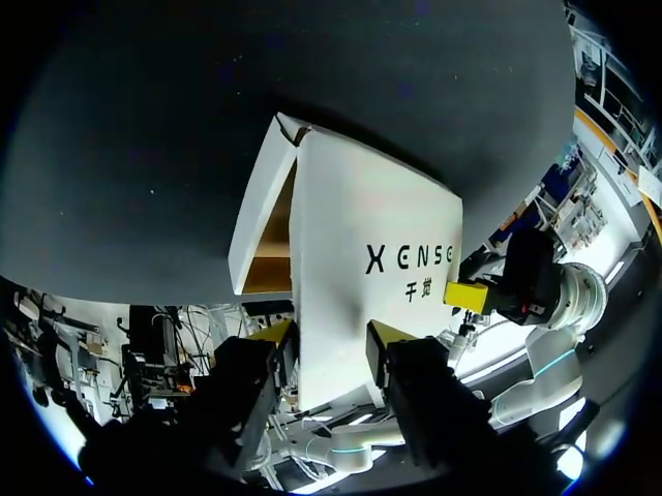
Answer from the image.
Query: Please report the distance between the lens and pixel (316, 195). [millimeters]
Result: It's about 92 mm away.
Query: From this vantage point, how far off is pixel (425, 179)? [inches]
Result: Roughly 5.9 in.
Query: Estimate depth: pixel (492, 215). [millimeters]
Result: Somewhere near 403 mm.
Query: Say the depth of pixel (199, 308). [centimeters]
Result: It's roughly 100.0 cm from the lens.
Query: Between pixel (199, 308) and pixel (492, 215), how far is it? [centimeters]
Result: Estimated: 132.4 cm.
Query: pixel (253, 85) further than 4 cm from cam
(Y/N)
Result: Y.
